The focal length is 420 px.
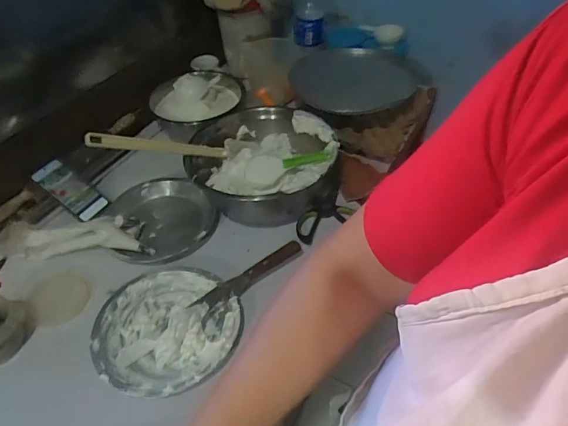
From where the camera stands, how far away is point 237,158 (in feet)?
2.87

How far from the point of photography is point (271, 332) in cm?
37.7

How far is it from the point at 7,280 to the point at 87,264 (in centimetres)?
16.3

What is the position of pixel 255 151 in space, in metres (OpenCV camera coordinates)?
(-0.061, -0.130, 0.898)

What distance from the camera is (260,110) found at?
979mm

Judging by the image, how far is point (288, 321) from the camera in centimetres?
37.5

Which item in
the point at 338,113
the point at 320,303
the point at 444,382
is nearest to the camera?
the point at 444,382

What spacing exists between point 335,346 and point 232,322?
370 mm

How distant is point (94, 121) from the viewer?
48.53 inches

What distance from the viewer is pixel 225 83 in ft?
3.68

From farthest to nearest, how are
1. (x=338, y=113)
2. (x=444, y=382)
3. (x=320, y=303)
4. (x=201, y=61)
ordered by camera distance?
(x=201, y=61), (x=338, y=113), (x=320, y=303), (x=444, y=382)

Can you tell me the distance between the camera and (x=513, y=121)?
0.22 m

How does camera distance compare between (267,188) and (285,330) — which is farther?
(267,188)

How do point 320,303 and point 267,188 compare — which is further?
point 267,188

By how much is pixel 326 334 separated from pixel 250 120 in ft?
2.26

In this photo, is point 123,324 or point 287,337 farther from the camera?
point 123,324

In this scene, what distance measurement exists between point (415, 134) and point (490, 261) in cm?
95.2

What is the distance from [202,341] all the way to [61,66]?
0.83m

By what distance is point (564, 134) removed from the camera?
192 millimetres

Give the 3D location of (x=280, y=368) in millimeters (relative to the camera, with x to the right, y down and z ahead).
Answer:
(-3, 138, 376)

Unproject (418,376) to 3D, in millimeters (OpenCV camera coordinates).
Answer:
(78, 94, 248)

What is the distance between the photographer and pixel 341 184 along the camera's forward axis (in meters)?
0.95

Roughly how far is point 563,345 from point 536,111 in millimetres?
107
